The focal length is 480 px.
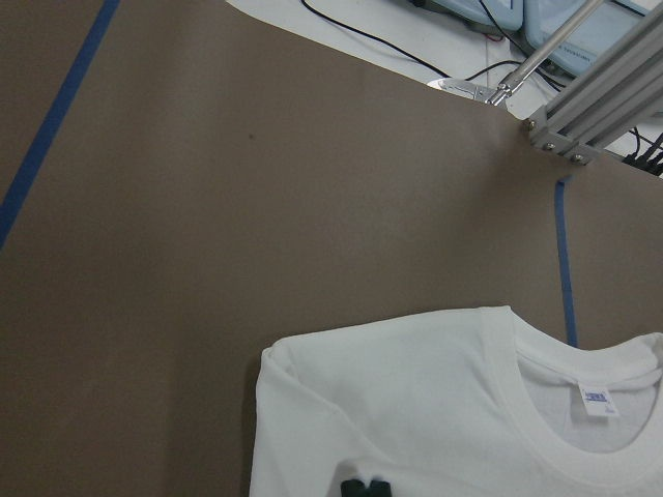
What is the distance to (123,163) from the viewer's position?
0.307m

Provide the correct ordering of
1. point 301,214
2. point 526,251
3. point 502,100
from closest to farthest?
point 301,214 < point 526,251 < point 502,100

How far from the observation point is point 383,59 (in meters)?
0.595

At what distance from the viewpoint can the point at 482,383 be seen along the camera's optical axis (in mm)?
334

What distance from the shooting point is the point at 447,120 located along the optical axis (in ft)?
1.398

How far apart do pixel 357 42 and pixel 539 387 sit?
1.458 feet

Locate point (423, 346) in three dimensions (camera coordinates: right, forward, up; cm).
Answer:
(6.2, 32.9, -6.5)

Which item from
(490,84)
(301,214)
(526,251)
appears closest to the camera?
(301,214)

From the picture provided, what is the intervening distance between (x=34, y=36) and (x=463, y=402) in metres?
0.377

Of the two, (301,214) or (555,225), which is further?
(555,225)

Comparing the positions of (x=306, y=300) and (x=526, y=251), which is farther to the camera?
(x=526, y=251)

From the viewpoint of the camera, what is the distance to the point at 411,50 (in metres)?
0.619

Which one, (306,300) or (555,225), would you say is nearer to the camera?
(306,300)

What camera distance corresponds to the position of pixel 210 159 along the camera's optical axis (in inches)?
12.97

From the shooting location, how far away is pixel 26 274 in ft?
0.862

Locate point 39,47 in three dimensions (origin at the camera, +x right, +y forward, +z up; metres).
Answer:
(-0.194, 0.318, 0.136)

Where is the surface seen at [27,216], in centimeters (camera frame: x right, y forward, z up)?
(-17.4, 27.5, 2.0)

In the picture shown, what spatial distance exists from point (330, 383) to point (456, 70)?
0.490 m

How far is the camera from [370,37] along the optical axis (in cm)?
60.1

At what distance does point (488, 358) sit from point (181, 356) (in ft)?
0.686

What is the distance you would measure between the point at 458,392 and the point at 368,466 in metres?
0.084

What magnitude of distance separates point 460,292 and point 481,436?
0.100 metres

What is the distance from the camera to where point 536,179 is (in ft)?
1.427
